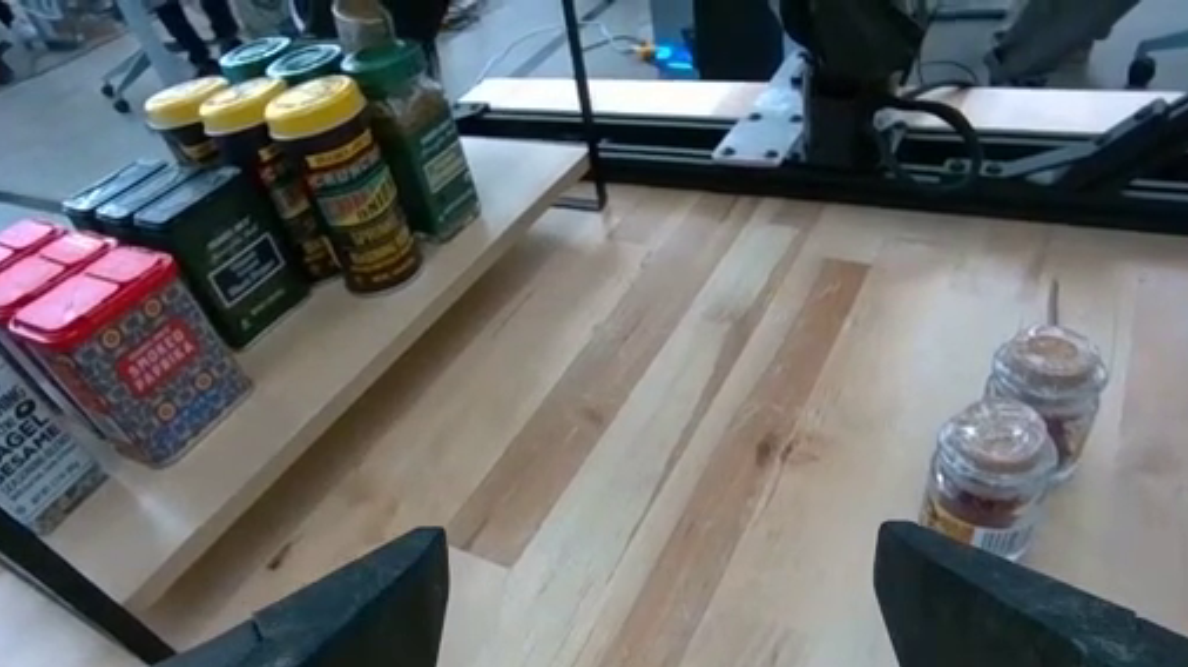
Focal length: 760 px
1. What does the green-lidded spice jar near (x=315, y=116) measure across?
Just about 42 millimetres.
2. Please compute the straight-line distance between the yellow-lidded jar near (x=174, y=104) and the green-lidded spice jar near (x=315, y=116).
Straight line: 108 millimetres.
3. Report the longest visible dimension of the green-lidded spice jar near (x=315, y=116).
110 millimetres or so.
